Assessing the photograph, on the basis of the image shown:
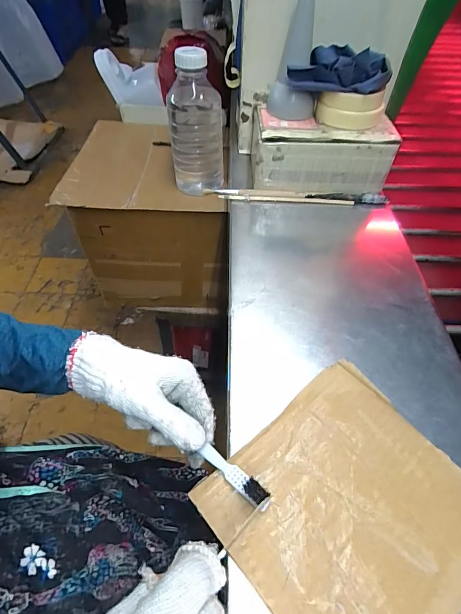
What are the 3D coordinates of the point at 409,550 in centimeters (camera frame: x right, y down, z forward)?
(12.5, 16.9, 24.7)

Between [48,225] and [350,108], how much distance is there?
71.32 inches

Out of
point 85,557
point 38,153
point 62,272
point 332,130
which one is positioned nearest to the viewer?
point 85,557

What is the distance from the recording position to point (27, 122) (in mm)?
2340

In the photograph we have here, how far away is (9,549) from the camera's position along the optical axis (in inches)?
10.16

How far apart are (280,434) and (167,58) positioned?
84.0cm

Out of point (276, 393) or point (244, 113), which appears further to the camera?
point (244, 113)

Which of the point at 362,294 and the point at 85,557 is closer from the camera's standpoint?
the point at 85,557

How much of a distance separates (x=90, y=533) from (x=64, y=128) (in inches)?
109.99

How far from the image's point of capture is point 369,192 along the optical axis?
1.735ft

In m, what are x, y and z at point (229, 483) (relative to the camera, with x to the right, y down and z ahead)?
(-0.001, 0.136, 0.274)

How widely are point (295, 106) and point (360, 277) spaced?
27.4 cm

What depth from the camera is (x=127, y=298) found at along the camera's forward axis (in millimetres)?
849

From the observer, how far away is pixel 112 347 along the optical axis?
32.7cm

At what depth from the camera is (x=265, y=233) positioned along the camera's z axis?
0.598 m

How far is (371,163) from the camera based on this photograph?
1.633 feet

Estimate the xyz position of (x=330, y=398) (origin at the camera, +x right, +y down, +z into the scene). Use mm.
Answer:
(89, 82, 317)

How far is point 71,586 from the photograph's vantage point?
26.2cm

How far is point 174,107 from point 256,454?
0.558 metres

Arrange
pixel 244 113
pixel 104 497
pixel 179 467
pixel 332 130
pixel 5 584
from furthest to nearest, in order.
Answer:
1. pixel 244 113
2. pixel 332 130
3. pixel 179 467
4. pixel 104 497
5. pixel 5 584

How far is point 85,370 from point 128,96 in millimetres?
800

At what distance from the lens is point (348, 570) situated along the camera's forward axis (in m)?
0.241
